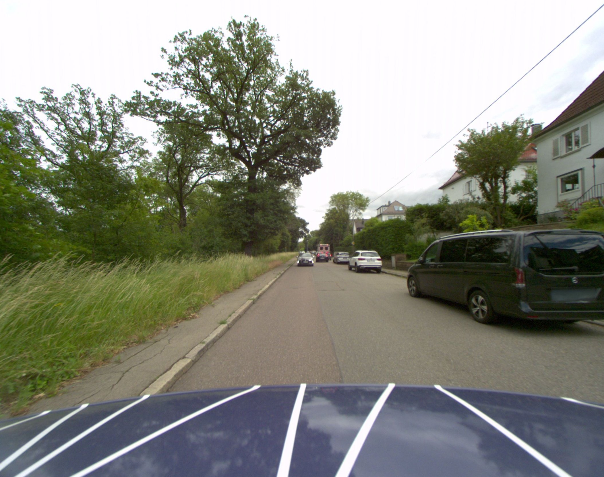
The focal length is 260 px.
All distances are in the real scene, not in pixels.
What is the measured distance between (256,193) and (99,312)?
2139cm

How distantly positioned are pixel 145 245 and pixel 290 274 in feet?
31.4

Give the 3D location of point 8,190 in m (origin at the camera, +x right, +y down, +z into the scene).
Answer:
(-6.26, -1.01, 5.69)

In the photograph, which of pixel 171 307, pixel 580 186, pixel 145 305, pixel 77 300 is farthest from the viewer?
pixel 580 186

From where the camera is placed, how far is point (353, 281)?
13.5 meters

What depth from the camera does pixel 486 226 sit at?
610 inches

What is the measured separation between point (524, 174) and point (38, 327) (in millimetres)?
32746

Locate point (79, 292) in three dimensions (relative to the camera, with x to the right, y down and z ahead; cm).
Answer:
(-401, 99, 469)

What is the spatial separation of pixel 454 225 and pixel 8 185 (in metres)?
22.1

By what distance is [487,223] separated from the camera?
45.3ft

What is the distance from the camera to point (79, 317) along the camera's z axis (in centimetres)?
404

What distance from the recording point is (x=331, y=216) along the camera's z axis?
216 ft

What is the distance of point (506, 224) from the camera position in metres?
20.5

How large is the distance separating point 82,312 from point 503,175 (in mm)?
25225

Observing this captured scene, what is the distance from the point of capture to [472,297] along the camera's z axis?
5.53 m

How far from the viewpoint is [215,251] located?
19.5 m

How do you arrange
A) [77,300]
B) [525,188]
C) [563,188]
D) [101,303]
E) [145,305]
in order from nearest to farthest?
1. [77,300]
2. [101,303]
3. [145,305]
4. [563,188]
5. [525,188]

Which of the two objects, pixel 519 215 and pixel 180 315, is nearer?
pixel 180 315

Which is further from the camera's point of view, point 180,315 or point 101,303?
point 180,315

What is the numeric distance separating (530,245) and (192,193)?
140 ft

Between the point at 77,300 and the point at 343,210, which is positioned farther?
the point at 343,210

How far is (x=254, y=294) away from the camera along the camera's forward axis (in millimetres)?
9824

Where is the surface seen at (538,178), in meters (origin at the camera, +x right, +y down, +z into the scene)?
(18.81, -4.70, 20.90)
